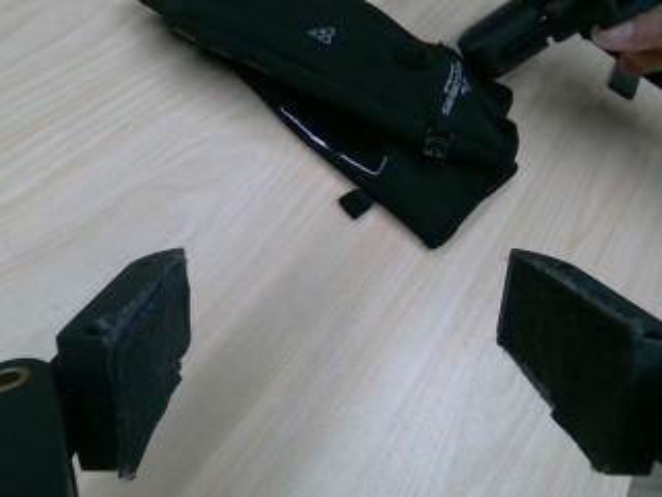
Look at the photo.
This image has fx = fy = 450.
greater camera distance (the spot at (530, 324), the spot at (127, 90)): spot at (127, 90)
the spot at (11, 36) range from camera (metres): 0.220
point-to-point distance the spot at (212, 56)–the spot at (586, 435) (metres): 0.249
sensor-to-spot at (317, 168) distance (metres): 0.236
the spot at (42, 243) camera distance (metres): 0.180
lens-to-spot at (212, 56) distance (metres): 0.250
